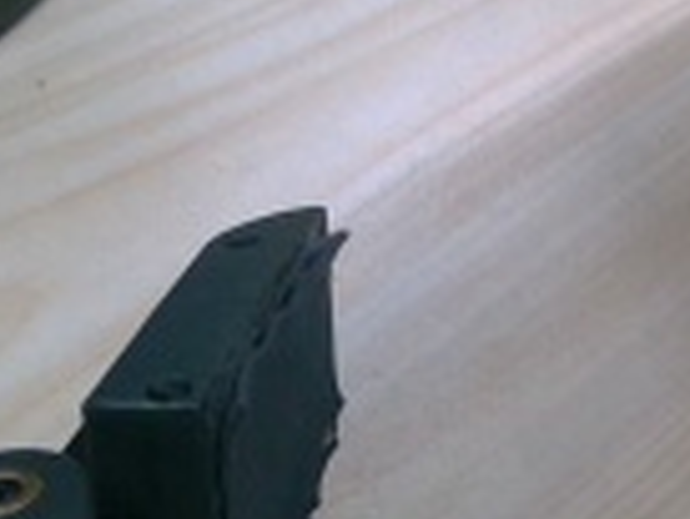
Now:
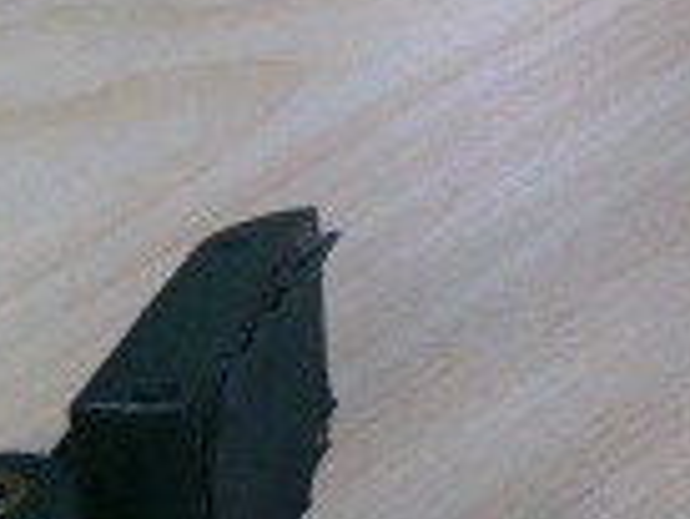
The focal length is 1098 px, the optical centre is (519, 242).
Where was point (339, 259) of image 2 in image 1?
hidden
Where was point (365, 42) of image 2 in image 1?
[108, 256]
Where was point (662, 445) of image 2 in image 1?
out of view
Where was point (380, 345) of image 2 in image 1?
out of view
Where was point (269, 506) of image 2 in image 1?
on the gripper
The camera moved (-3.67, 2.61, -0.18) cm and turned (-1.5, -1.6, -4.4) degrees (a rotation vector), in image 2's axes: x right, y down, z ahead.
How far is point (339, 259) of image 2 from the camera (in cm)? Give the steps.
Match in image 1: hidden, so can't triangulate
Estimated depth ≈ 16.2 cm
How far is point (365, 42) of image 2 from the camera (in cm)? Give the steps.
Match in image 1: (108, 256)
Lens distortion: small
Without the rotation = (108, 256) rotated by (1.5, 1.6, 4.4) degrees = (144, 197)
Shift in x = 144 - 365 = -221 px
Pixels from centre = 144 - 519 = -375 px
Depth = (focal length × move right - pixels from centre × move ahead) / shift = (1098 × (-3.67) - (-375) × (-0.18)) / (-221) = (-4029.66 - 67.5) / (-221) = -4097.16 / (-221) = 18.5 cm
